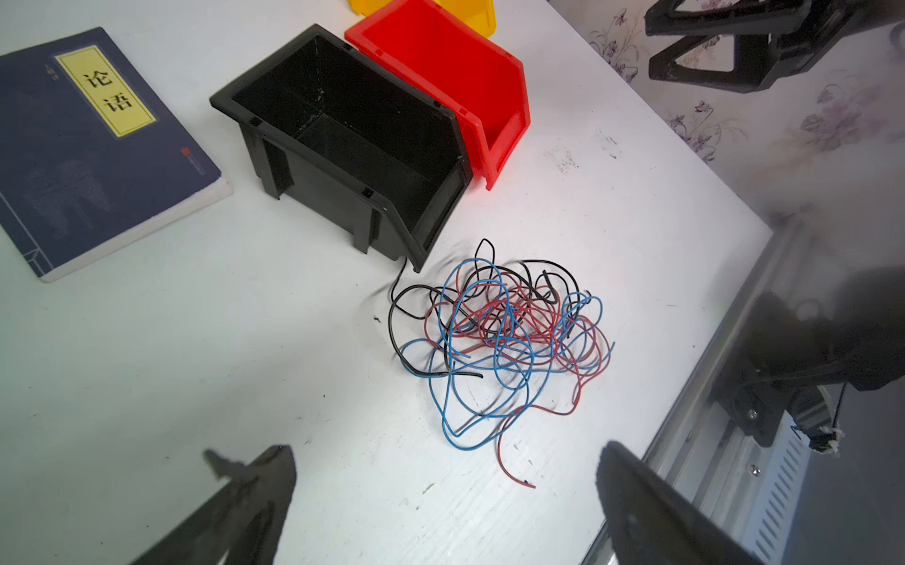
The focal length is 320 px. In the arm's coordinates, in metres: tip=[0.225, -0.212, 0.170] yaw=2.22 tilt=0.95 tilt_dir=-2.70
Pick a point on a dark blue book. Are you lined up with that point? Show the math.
Dark blue book: pixel (105, 169)
Where the gripper would land if lowered straight down: (386, 448)
Gap right in the image: about -0.230 m
Gap up in the image: about 0.181 m
Image right, in the arm's axes = (cos(yaw), sin(yaw)) = (cos(2.22), sin(2.22)) = (-0.605, 0.797)
Image up, in the arm's axes = (-sin(yaw), cos(yaw)) = (-0.797, -0.605)
Move = gap right * image right + gap up * image up = -0.230 * (-0.605, 0.797) + 0.181 * (-0.797, -0.605) = (-0.005, -0.293) m
Target = tip + move = (0.225, -0.212) + (-0.005, -0.293) = (0.220, -0.505) m
Distance to move = sqrt((-0.005)^2 + (-0.293)^2) = 0.293 m
Lined up (within 0.02 m)? 0.293 >= 0.02, so no
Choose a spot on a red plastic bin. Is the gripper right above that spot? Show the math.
Red plastic bin: pixel (422, 44)
Where the gripper would land if lowered straight down: (386, 448)
Gap right in the image: about 0.004 m
Gap up in the image: about 0.385 m
Image right, in the arm's axes = (cos(yaw), sin(yaw)) = (cos(2.22), sin(2.22)) = (-0.605, 0.797)
Image up, in the arm's axes = (-sin(yaw), cos(yaw)) = (-0.797, -0.605)
Move = gap right * image right + gap up * image up = 0.004 * (-0.605, 0.797) + 0.385 * (-0.797, -0.605) = (-0.309, -0.230) m
Target = tip + move = (0.225, -0.212) + (-0.309, -0.230) = (-0.084, -0.442) m
Distance to move = sqrt((-0.309)^2 + (-0.230)^2) = 0.385 m
Lined up (within 0.02 m)? 0.385 >= 0.02, so no
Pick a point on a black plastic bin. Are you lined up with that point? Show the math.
Black plastic bin: pixel (353, 144)
Where the gripper would land if lowered straight down: (386, 448)
Gap right in the image: about -0.055 m
Gap up in the image: about 0.263 m
Image right, in the arm's axes = (cos(yaw), sin(yaw)) = (cos(2.22), sin(2.22)) = (-0.605, 0.797)
Image up, in the arm's axes = (-sin(yaw), cos(yaw)) = (-0.797, -0.605)
Move = gap right * image right + gap up * image up = -0.055 * (-0.605, 0.797) + 0.263 * (-0.797, -0.605) = (-0.176, -0.203) m
Target = tip + move = (0.225, -0.212) + (-0.176, -0.203) = (0.049, -0.415) m
Distance to move = sqrt((-0.176)^2 + (-0.203)^2) = 0.269 m
Lined up (within 0.02 m)? 0.269 >= 0.02, so no
